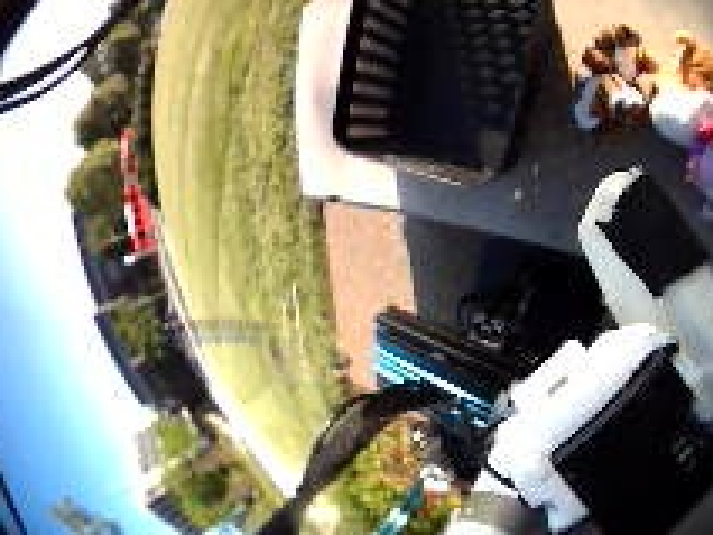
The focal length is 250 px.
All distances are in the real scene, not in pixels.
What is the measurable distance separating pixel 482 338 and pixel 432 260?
2.704 ft

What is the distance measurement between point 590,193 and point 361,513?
210.3 cm

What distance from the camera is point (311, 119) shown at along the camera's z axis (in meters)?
0.64

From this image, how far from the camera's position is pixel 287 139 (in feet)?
5.31

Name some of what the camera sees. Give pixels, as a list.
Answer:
- black slatted basket [442, 48]

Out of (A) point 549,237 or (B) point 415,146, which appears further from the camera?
(B) point 415,146

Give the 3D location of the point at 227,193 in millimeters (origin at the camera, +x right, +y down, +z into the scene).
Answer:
(-1495, -847, 2792)

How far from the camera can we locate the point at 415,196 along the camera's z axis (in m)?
0.51

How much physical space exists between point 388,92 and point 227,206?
2.96 metres

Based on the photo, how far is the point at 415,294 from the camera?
127.5cm

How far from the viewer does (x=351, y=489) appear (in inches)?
56.66

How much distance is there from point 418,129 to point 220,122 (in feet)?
9.57

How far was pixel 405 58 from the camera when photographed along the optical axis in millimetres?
406

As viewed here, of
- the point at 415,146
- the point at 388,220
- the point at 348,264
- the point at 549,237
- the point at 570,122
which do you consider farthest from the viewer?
the point at 348,264

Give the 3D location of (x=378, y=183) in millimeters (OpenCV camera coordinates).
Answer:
(45, -189, 563)

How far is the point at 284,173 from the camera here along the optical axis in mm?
1764

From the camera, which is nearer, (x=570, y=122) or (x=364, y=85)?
(x=570, y=122)

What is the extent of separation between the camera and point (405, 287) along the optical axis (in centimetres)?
131.1
